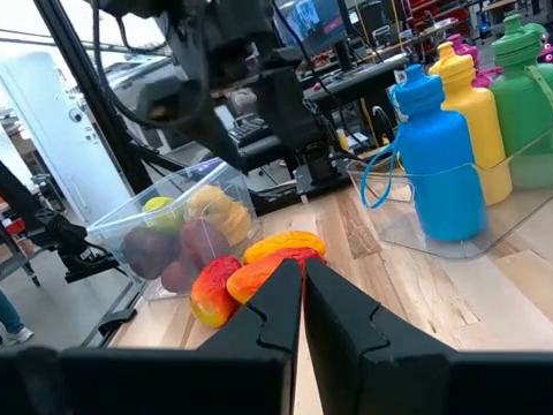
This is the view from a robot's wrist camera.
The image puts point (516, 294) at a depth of 33 cm.
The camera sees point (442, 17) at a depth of 605 cm.
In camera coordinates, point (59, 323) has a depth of 270 cm.
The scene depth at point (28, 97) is 358 cm.
